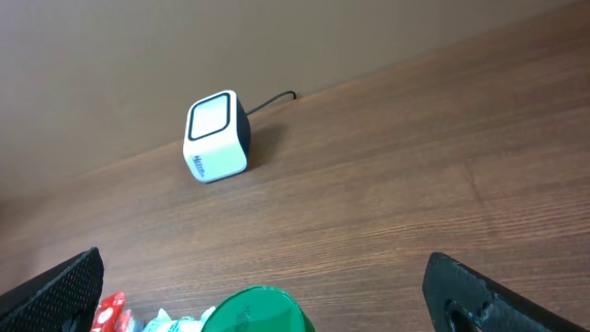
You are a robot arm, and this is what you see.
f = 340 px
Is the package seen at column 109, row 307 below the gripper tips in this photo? yes
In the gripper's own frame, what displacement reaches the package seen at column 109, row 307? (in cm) left 14.1, then down 18.8, then forward 14.0
